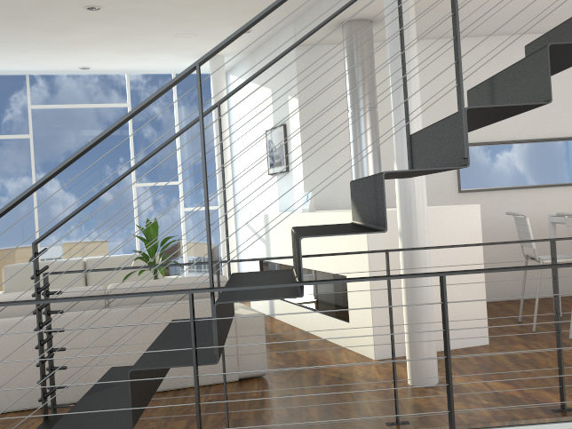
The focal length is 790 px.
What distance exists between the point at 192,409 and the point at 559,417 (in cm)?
162

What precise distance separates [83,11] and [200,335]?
3768 mm

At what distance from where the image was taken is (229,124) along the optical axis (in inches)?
344

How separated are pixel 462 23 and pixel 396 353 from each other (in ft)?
8.96

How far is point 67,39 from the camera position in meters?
6.62

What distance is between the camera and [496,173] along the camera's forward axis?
6566 mm

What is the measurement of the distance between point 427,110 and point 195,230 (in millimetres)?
3268

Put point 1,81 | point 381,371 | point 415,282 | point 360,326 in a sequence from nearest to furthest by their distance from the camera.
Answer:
point 415,282, point 381,371, point 360,326, point 1,81

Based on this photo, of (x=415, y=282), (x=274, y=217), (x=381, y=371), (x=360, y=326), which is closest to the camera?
(x=415, y=282)

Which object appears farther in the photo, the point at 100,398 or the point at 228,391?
the point at 228,391

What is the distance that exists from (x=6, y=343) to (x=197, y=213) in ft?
16.0

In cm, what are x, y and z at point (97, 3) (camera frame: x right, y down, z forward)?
(-132, -148, 553)

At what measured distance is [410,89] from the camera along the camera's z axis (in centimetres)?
378

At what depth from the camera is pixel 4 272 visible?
6.48 m

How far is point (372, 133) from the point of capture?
5.60 m

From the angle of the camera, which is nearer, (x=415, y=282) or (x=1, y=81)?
(x=415, y=282)

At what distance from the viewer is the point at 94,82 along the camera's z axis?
27.4 ft

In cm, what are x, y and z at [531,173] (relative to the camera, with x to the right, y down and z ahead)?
(207, -34, 657)

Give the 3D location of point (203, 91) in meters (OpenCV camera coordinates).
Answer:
(-0.91, -1.37, 8.71)

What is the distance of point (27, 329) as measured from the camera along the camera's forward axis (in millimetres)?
3881

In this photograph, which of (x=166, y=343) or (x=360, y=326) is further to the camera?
(x=360, y=326)

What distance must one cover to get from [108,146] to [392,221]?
4.68 metres

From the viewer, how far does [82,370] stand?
396cm
